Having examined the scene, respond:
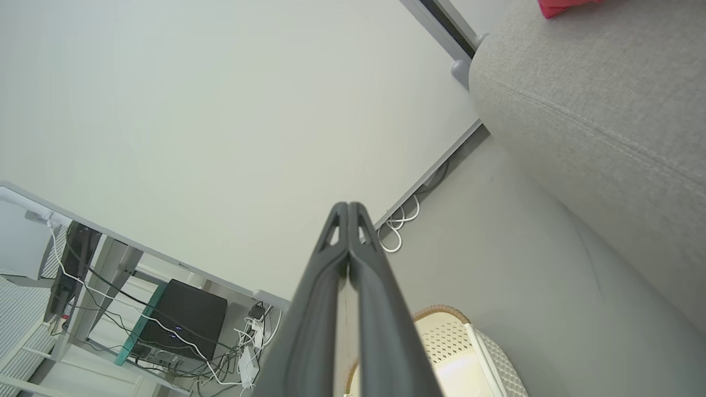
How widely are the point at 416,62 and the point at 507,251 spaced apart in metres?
0.488

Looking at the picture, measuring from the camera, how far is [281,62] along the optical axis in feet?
2.026

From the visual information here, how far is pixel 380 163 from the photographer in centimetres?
78.2

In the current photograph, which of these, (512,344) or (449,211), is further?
(449,211)

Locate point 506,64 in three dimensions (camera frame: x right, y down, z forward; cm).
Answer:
(19.0, -16.2, 32.2)

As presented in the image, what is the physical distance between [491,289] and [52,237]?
1.473m

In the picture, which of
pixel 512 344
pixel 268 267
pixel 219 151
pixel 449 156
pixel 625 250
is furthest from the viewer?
pixel 268 267

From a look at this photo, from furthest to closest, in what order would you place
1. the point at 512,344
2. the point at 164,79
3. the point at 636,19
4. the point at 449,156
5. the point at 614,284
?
the point at 449,156, the point at 164,79, the point at 512,344, the point at 614,284, the point at 636,19

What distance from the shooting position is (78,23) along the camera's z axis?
20.63 inches

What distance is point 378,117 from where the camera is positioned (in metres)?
0.713

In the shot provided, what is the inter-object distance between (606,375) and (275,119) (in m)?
0.784

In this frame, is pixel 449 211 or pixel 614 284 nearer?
pixel 614 284

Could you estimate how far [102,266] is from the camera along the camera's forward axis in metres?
1.014

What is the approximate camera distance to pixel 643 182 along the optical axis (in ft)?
0.561

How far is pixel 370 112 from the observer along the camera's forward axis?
70.3 centimetres

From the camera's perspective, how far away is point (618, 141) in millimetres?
186

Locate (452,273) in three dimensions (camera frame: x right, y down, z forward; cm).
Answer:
(24.7, 18.9, 65.7)

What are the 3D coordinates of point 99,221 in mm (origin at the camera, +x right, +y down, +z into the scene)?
(-748, 74, 773)

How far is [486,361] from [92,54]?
0.936m

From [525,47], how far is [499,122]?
92mm

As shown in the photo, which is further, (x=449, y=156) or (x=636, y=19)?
(x=449, y=156)

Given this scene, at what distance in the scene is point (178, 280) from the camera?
85.62 inches

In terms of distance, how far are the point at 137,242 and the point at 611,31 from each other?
110.8 cm
